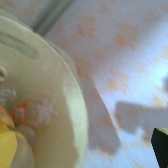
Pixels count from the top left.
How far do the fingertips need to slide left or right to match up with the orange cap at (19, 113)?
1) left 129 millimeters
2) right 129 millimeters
1
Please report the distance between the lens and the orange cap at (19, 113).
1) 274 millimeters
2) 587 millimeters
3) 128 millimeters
1
